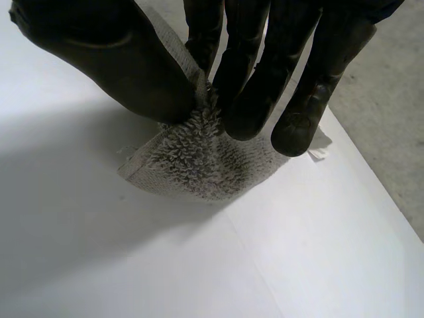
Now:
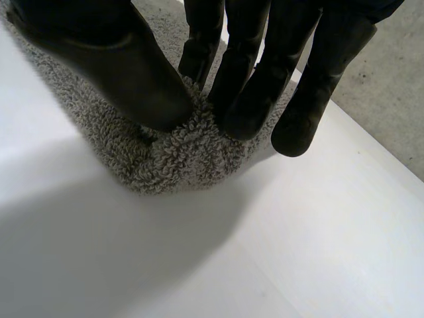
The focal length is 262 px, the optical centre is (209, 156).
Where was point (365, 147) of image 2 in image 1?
[337, 140]
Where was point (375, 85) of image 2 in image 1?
[359, 86]
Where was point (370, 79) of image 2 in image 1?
[357, 81]
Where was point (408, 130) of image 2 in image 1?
[378, 133]
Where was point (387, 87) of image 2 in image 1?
[370, 91]
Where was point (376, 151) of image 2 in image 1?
[346, 146]
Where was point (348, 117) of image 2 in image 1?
[330, 111]
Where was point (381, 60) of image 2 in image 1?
[370, 65]
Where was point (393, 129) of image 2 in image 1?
[366, 130]
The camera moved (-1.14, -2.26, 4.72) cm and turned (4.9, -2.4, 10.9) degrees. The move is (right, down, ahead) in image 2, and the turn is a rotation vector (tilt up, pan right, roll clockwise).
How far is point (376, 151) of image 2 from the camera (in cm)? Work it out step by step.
Match in image 1: (346, 146)
Lens distortion: small
With the camera's turn undone = (346, 146) rotated by (-4.9, 2.4, -10.9) degrees = (357, 141)
Shift in x = 357 − 376 = -19 px
Pixels from centre = 357 − 209 = 148 px
Depth = (focal length × move right − pixels from centre × move ahead) ÷ shift = (262 × (-1.14) − 148 × 4.72) ÷ (-19) = (-298.68 − 698.56) ÷ (-19) = -997.24 ÷ (-19) = 52.5 cm
